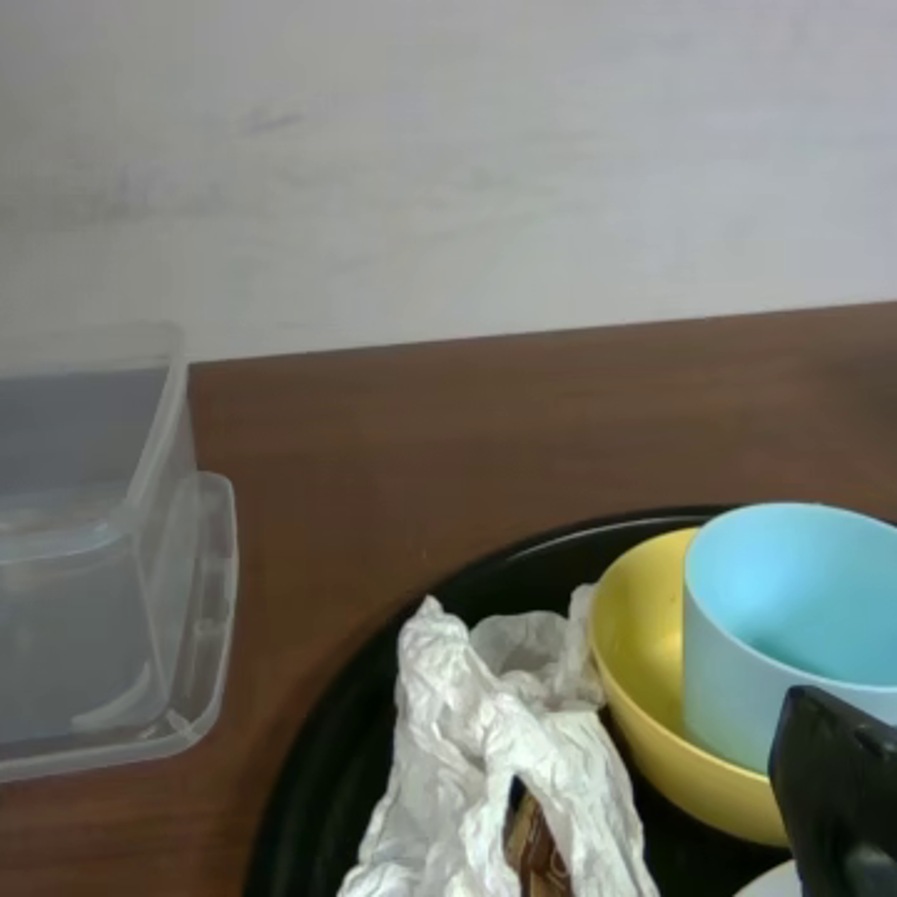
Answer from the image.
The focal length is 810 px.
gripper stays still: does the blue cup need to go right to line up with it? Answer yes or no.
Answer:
no
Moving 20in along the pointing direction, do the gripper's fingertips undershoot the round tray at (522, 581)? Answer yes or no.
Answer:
no
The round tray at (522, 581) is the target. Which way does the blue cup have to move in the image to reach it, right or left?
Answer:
left
